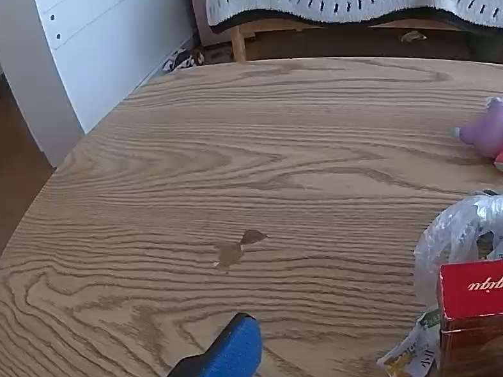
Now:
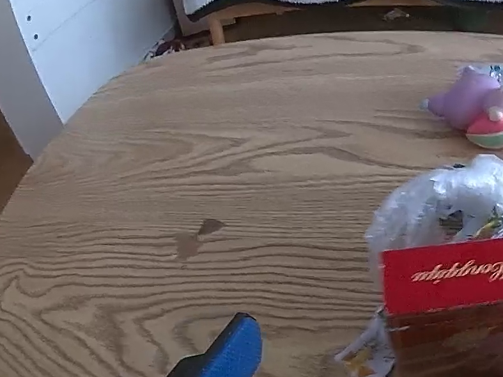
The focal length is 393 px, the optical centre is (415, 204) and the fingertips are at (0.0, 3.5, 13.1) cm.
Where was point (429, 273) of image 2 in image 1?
[481, 284]
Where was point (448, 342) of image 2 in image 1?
[489, 346]
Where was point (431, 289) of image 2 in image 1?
[483, 297]
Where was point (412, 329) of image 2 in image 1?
[463, 332]
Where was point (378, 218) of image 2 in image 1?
[427, 237]
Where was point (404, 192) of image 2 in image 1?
[451, 214]
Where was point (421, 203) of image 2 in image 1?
[464, 225]
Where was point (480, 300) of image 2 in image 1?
out of view
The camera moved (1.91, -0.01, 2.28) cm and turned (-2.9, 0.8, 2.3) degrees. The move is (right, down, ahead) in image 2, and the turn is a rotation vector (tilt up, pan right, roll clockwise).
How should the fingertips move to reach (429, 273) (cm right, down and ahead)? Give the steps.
Match in image 1: (481, 284)
Lens distortion: small
Corrected for the turn = (481, 284) rotated by (2.9, -0.8, -2.3) degrees = (478, 261)
Disparity in x = 478 - 429 = 49 px
Pixels from centre = 478 - 415 = 63 px
Depth = (focal length * move right - pixels from centre * move ahead) / disparity = (393 * 1.91 - 63 * 2.28) / 49 = (750.63 - 143.64) / 49 = 606.99 / 49 = 12.4 cm
Right of the camera = (x - centre x) * depth / focal length = (429 - 415) * 12.4 / 393 = 0.4 cm
Down from the camera = (y - centre y) * depth / focal length = (273 - 204) * 12.4 / 393 = 2.2 cm
From the fingertips = (right, down, depth) - fingertips = (0.4, 2.2, 12.4) - (0.0, 3.5, 13.1) = (0.4, -1.3, -0.7) cm
Would closing now pinch that exact spot? maybe
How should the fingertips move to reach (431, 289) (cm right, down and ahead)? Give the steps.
Match in image 1: (483, 297)
Lens distortion: small
Corrected for the turn = (483, 297) rotated by (2.9, -0.8, -2.3) degrees = (480, 273)
Disparity in x = 480 - 431 = 49 px
Pixels from centre = 480 - 415 = 65 px
Depth = (focal length * move right - pixels from centre * move ahead) / disparity = (393 * 1.91 - 65 * 2.28) / 49 = (750.63 - 148.2) / 49 = 602.43 / 49 = 12.3 cm
Right of the camera = (x - centre x) * depth / focal length = (431 - 415) * 12.3 / 393 = 0.5 cm
Down from the camera = (y - centre y) * depth / focal length = (289 - 204) * 12.3 / 393 = 2.7 cm
From the fingertips = (right, down, depth) - fingertips = (0.5, 2.7, 12.3) - (0.0, 3.5, 13.1) = (0.5, -0.8, -0.8) cm
Would closing now pinch that exact spot? yes
